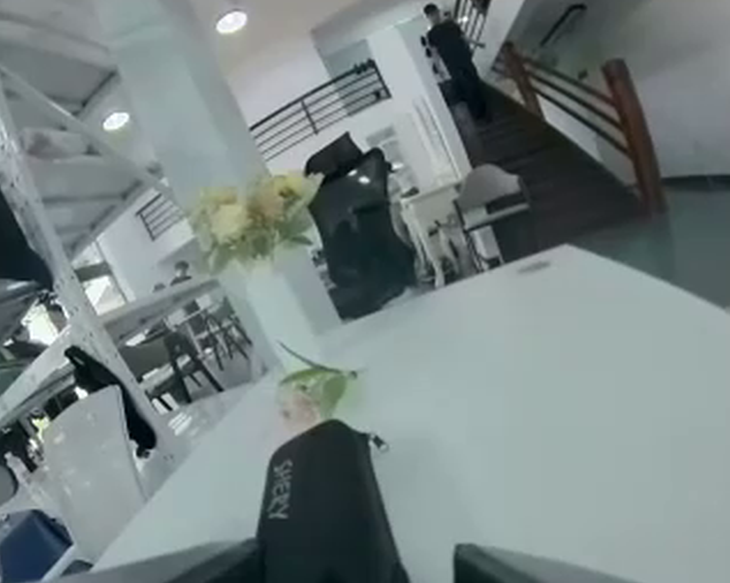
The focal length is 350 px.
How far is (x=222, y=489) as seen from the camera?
27.9 centimetres

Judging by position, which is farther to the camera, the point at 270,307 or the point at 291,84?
the point at 291,84

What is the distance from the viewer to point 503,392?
259mm

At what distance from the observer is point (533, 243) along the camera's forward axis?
2.666 metres

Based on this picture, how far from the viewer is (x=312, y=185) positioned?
49.6 centimetres

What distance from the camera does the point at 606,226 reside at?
2709mm

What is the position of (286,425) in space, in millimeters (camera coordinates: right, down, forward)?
(-86, 143, 351)

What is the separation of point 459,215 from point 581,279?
2.262 metres

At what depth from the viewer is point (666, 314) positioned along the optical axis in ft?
0.851

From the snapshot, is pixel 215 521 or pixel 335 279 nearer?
pixel 215 521

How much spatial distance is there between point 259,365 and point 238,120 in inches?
31.15

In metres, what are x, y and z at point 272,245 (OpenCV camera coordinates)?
(-0.130, -0.068, 0.496)

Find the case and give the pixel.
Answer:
(323, 531)

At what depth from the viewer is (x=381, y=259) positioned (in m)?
1.580

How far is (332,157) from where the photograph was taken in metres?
1.775

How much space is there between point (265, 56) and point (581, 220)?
17.235 feet

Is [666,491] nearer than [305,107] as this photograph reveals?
Yes

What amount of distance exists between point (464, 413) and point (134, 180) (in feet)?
4.171
